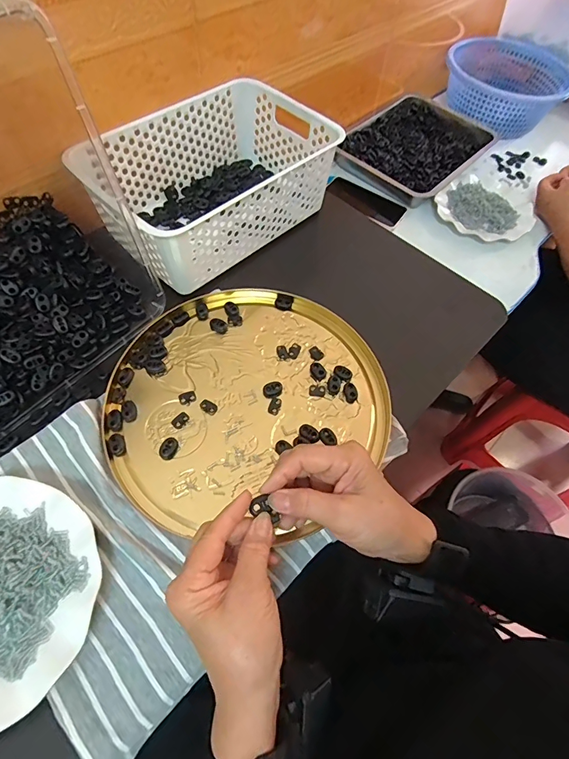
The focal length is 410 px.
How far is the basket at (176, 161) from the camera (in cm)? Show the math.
Opposite edges: (148, 256), (343, 130)
Real size ~ 31.6 cm
Size in pixels = sqrt((343 - 148)**2 + (256 - 130)**2) = 232 px
Depth = focal length * real size / size in pixels = 410 * 31.6 / 232 = 55.8 cm
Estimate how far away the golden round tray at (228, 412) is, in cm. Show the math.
Opposite edges: (106, 454), (374, 353)
Real size ~ 31.1 cm
Size in pixels = sqrt((374 - 106)**2 + (454 - 353)**2) = 286 px
Depth = focal length * real size / size in pixels = 410 * 31.1 / 286 = 44.6 cm
